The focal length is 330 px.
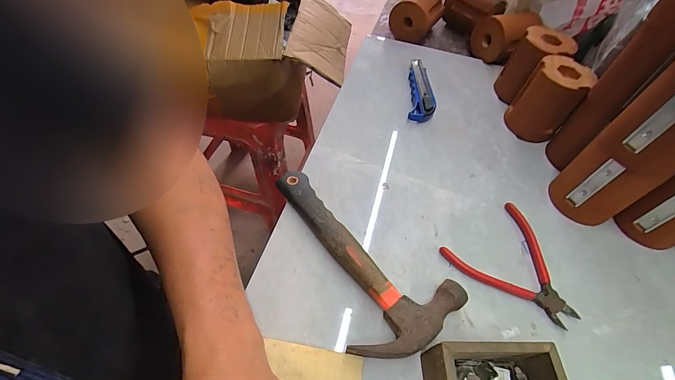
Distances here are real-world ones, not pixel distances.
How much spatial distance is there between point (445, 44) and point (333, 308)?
1.873ft

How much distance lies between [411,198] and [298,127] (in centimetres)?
89.4

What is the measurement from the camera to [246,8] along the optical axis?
0.739m

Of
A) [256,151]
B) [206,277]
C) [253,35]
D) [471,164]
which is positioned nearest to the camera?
[206,277]

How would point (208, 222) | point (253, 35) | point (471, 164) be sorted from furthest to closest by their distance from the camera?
point (253, 35) → point (471, 164) → point (208, 222)

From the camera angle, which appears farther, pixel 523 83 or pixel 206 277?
pixel 523 83

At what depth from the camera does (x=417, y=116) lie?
50.3 centimetres

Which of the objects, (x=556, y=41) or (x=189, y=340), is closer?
(x=189, y=340)

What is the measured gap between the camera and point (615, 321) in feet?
1.157

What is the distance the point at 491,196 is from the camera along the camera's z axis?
444 millimetres

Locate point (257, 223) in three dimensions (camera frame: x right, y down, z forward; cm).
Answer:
(-27.6, 11.7, 112.9)

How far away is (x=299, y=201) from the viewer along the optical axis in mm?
396

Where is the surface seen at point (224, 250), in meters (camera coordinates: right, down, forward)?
(-0.093, 0.050, 0.269)

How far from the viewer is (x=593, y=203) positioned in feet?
1.316

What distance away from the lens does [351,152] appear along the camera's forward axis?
0.471 meters

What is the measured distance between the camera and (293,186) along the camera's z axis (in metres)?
0.408

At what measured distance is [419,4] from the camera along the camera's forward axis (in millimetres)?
630

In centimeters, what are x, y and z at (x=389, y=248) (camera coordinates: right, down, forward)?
(6.1, 6.9, 38.8)

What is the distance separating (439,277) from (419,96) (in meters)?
0.293

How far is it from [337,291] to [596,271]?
30.8cm

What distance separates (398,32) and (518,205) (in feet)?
1.323

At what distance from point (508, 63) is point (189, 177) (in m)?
0.529

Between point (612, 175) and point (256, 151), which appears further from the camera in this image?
point (256, 151)
